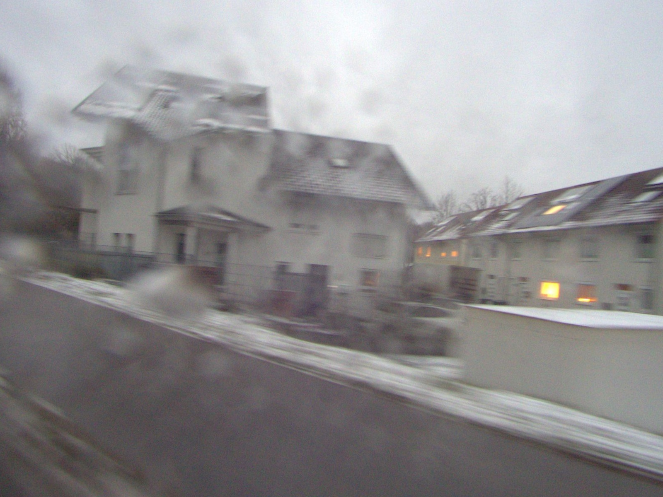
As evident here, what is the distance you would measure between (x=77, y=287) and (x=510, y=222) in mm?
32750

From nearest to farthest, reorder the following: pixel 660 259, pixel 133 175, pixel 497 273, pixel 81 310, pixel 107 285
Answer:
pixel 81 310, pixel 107 285, pixel 133 175, pixel 660 259, pixel 497 273

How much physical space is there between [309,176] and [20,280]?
12613 mm

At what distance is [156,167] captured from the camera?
654 inches

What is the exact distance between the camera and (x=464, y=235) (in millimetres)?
38801

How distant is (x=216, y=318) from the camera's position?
782 centimetres

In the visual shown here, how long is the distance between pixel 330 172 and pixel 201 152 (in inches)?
248

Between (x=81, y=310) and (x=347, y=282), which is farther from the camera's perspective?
(x=347, y=282)

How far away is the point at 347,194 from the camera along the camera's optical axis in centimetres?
1895

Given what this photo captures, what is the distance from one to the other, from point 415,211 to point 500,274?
60.0ft

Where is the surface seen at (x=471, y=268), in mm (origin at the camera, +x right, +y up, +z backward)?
(10708, -1462, -31717)

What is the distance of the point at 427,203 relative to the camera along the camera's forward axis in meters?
19.8

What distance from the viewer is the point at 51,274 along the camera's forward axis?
12.3m

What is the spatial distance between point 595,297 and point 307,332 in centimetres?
1941

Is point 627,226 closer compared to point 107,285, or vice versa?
point 107,285

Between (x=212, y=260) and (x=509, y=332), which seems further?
(x=212, y=260)

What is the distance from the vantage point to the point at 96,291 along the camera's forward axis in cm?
934

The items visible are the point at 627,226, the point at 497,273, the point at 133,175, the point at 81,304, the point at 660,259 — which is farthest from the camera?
the point at 497,273

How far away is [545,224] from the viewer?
29203 millimetres

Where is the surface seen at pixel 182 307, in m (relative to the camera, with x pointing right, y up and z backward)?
(-3.17, -1.22, -8.53)

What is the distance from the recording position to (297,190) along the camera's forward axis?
1849 cm

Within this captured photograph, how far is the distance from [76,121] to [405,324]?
1648 centimetres

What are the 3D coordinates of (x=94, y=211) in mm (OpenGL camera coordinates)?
(-12123, 1834, -20474)
